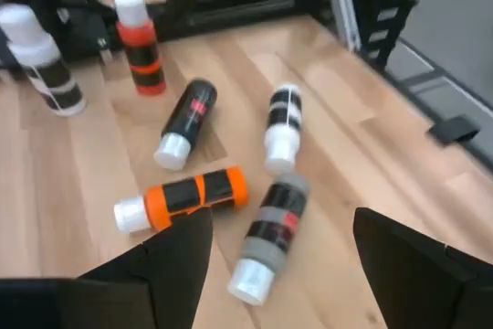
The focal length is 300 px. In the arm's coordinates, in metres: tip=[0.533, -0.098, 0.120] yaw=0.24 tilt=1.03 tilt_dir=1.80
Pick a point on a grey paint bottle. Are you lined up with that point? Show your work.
Grey paint bottle: pixel (274, 227)
Where the gripper would land if lowered straight down: (274, 308)
Gap right in the picture ≈ -0.001 m
Gap up in the picture ≈ 0.047 m
Picture right, in the arm's axes = (cos(yaw), sin(yaw)) = (cos(0.24), sin(0.24)) = (0.971, 0.238)
Picture up, in the arm's axes = (-sin(yaw), cos(yaw)) = (-0.238, 0.971)
Move = gap right * picture right + gap up * picture up = -0.001 * (0.971, 0.238) + 0.047 * (-0.238, 0.971) = (-0.012, 0.045) m
Goal = tip + move = (0.533, -0.098) + (-0.012, 0.045) = (0.521, -0.053) m
Distance to move = sqrt((-0.012)^2 + 0.045^2) = 0.047 m
Lined up (within 0.02 m)? 0.047 >= 0.02, so no
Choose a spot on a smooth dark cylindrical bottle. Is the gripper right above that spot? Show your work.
Smooth dark cylindrical bottle: pixel (197, 100)
Where the gripper would land if lowered straight down: (274, 308)
Gap right in the picture ≈ -0.073 m
Gap up in the picture ≈ 0.176 m
Picture right, in the arm's axes = (cos(yaw), sin(yaw)) = (cos(0.24), sin(0.24)) = (0.971, 0.238)
Picture up, in the arm's axes = (-sin(yaw), cos(yaw)) = (-0.238, 0.971)
Move = gap right * picture right + gap up * picture up = -0.073 * (0.971, 0.238) + 0.176 * (-0.238, 0.971) = (-0.113, 0.154) m
Goal = tip + move = (0.533, -0.098) + (-0.113, 0.154) = (0.420, 0.056) m
Distance to move = sqrt((-0.113)^2 + 0.154^2) = 0.191 m
Lined up (within 0.02 m)? 0.191 >= 0.02, so no
